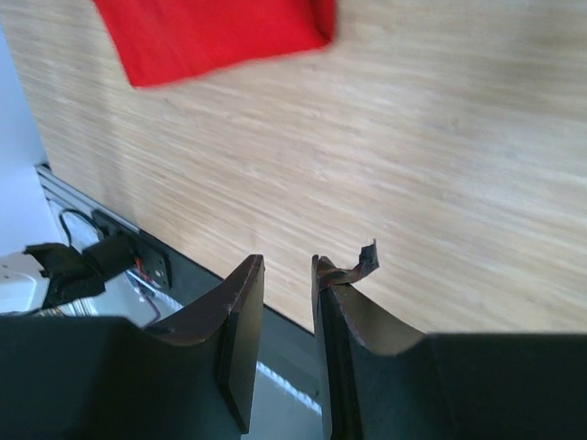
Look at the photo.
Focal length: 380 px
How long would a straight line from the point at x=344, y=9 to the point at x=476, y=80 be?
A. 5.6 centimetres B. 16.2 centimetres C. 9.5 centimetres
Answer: C.
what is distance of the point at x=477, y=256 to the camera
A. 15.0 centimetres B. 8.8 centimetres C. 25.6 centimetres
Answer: C.
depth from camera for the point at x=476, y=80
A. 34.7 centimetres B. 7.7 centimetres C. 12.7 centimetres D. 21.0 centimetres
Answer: D.
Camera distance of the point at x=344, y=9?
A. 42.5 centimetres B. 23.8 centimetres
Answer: B.
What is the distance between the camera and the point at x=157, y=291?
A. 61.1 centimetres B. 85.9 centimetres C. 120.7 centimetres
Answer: A.
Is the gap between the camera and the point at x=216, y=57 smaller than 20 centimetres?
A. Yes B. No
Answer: B.
